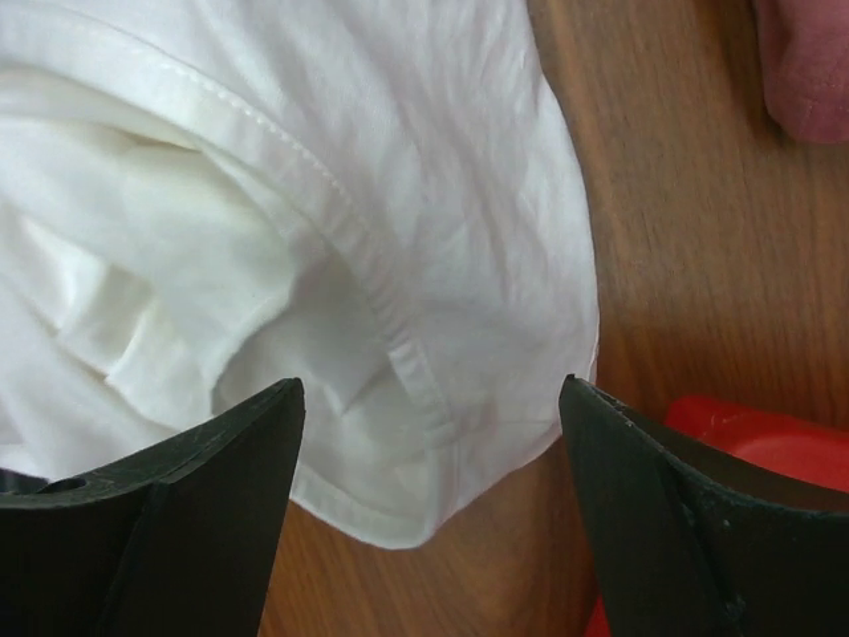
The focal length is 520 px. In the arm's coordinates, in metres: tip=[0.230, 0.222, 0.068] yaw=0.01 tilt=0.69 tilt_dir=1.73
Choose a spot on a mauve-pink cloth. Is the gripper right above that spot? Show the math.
Mauve-pink cloth: pixel (803, 33)
Where the gripper would land: (430, 389)
Error right in the image ≈ 0.098 m
Error up in the image ≈ 0.097 m
Image right, in the arm's axes = (cos(yaw), sin(yaw)) = (cos(0.01), sin(0.01)) = (1.000, 0.010)
Image up, in the arm's axes = (-sin(yaw), cos(yaw)) = (-0.010, 1.000)
Move = error right × image right + error up × image up = 0.098 × (1.000, 0.010) + 0.097 × (-0.010, 1.000) = (0.097, 0.098) m
Goal = tip + move = (0.230, 0.222) + (0.097, 0.098) = (0.327, 0.320) m
Distance to move = √(0.097² + 0.098²) = 0.138 m
Lined up (within 0.02 m)? 0.138 ≥ 0.02, so no
